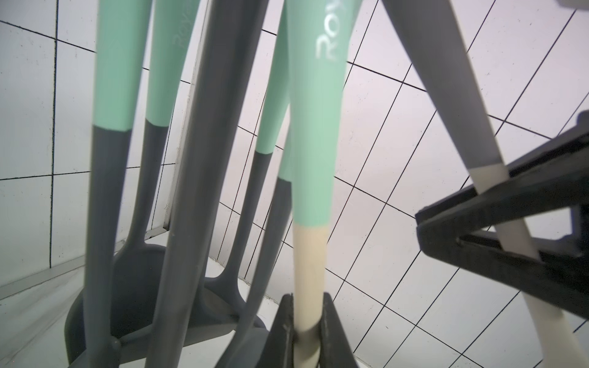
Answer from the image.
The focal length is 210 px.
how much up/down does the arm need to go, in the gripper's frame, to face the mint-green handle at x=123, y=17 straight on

10.2 cm up

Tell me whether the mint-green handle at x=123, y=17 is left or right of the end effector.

left

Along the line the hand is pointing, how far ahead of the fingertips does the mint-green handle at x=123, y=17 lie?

1.4 cm

